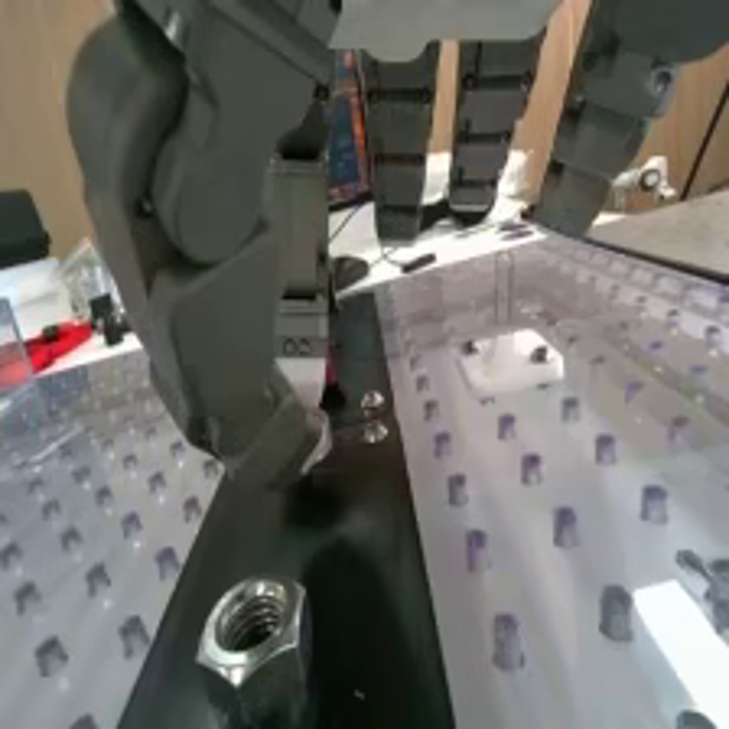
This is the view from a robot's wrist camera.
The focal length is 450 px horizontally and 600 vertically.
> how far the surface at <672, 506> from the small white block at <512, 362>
Approx. 8.3 cm
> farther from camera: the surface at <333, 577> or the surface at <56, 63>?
The surface at <56, 63>
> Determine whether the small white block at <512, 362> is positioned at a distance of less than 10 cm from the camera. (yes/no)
No
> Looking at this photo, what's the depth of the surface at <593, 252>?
Approx. 33.2 cm
